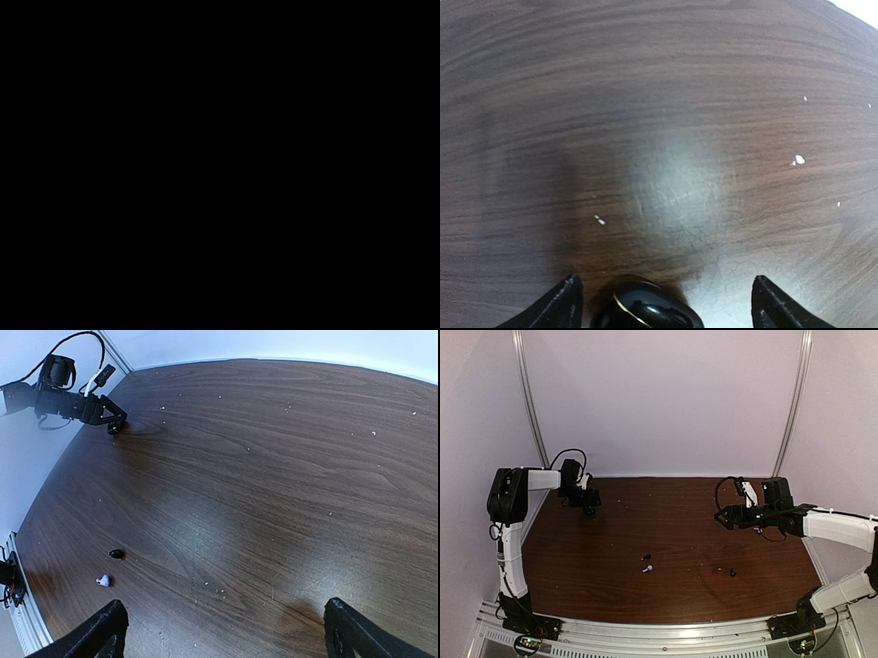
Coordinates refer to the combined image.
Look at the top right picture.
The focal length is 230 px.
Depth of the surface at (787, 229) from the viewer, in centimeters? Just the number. 13
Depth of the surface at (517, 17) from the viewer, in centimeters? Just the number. 10
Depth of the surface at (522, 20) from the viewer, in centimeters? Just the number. 11
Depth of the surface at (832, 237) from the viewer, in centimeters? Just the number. 14
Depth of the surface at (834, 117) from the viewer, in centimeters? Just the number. 15
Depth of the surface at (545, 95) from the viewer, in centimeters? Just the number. 11
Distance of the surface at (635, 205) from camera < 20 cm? Yes.
